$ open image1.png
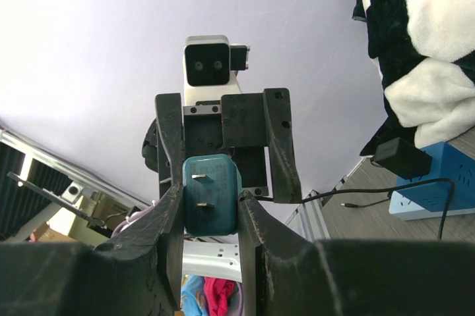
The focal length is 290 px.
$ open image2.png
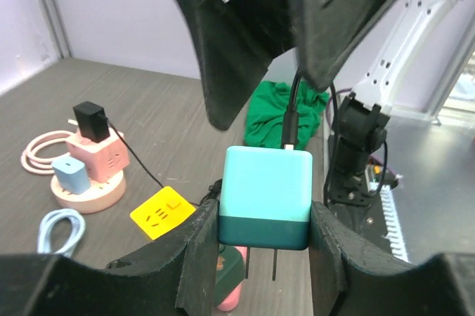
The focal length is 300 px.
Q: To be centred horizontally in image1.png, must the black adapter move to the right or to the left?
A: Left.
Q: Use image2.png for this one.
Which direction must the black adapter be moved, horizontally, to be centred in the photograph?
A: Right.
